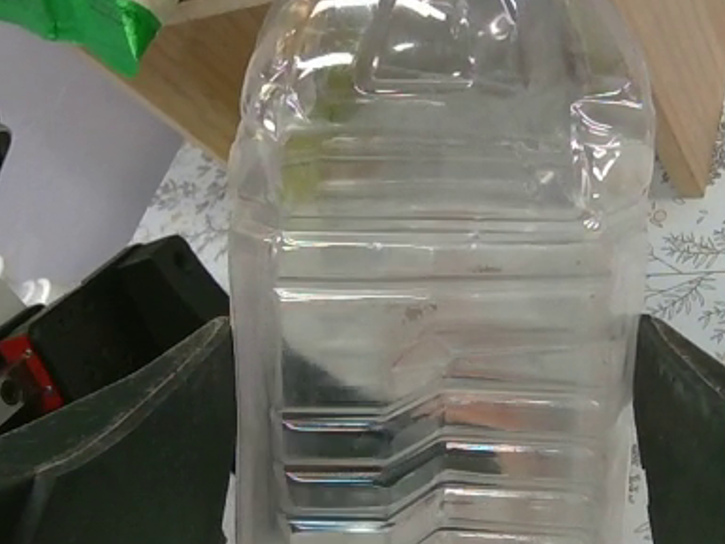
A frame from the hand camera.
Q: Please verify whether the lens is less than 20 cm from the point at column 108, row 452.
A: Yes
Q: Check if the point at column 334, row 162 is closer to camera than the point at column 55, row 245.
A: Yes
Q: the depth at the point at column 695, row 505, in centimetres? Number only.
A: 10
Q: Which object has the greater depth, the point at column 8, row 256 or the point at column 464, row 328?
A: point at column 8, row 256
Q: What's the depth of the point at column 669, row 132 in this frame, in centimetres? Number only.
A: 37
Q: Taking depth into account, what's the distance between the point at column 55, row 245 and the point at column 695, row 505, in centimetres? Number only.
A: 75
